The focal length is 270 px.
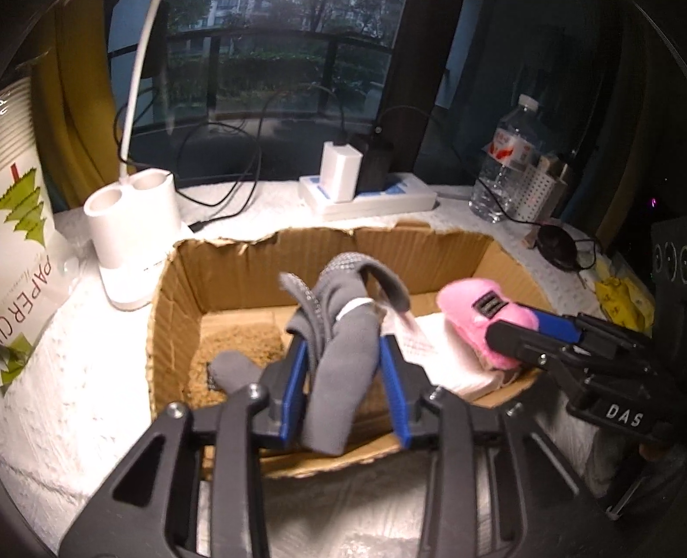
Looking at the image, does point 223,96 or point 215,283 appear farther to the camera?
point 223,96

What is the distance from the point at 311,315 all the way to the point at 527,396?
0.685ft

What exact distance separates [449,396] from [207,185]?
338mm

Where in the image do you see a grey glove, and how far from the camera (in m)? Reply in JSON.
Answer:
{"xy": [344, 356], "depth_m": 0.103}

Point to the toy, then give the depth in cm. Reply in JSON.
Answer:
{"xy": [478, 312], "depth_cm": 14.3}

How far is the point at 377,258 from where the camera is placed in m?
0.193

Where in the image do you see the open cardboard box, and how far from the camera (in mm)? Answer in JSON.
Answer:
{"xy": [240, 264], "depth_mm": 160}

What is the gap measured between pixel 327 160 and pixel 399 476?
0.294m

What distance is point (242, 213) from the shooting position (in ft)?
0.918

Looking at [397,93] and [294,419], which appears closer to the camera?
[294,419]

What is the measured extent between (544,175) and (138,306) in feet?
1.941

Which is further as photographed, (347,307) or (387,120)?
(387,120)

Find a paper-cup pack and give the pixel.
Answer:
(24, 221)

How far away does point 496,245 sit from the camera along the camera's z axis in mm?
215

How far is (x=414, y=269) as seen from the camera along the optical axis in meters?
0.213

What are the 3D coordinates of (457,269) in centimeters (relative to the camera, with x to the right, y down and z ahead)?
(10.7, -0.9, 23.2)

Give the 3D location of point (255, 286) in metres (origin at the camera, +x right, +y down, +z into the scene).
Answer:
(-0.061, 0.005, 0.175)

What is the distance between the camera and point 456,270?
233 mm

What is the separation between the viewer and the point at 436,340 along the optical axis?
156mm

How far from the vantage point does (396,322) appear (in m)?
0.146

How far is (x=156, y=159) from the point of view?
0.986 ft
